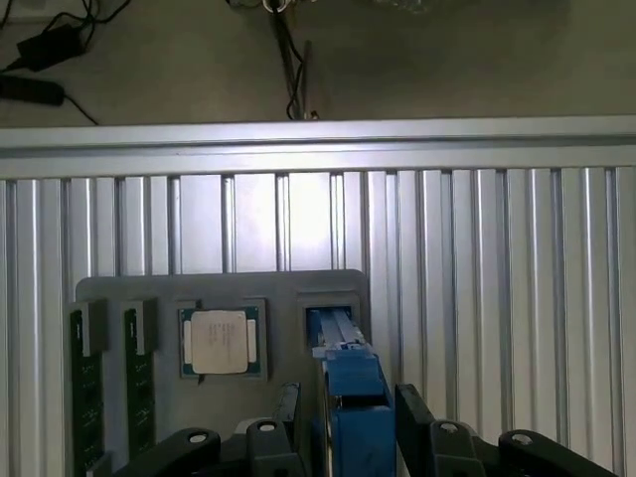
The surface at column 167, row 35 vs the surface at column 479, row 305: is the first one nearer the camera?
nope
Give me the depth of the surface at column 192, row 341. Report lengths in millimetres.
259 mm
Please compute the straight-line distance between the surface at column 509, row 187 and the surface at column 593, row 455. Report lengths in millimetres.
202 mm
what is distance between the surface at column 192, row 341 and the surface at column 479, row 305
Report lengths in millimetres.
202 mm
